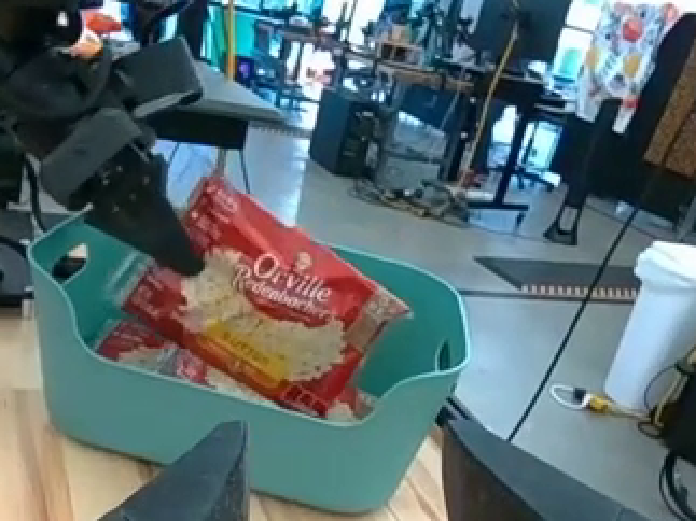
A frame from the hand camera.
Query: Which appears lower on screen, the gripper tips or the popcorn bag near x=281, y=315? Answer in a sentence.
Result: The gripper tips are lower in the photo.
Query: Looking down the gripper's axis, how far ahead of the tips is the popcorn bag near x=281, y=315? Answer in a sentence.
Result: Ignoring sideways offset, the popcorn bag near x=281, y=315 is ahead of the fingertips along the tool axis by 32.6 centimetres.
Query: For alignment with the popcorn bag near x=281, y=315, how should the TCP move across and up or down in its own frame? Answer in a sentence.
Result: The alignment correction needed for the popcorn bag near x=281, y=315 in the end effector's frame is 1.6 centimetres left and 9.5 centimetres down.
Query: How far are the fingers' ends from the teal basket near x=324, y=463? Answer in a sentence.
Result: The separation between the fingertips and the teal basket measures 30.9 centimetres.
